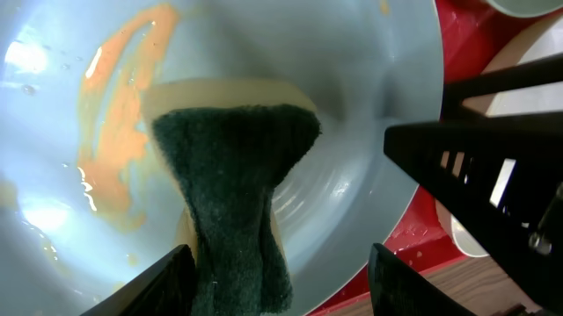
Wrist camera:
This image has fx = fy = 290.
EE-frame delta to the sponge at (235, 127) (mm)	left 14; up 42; forward 12
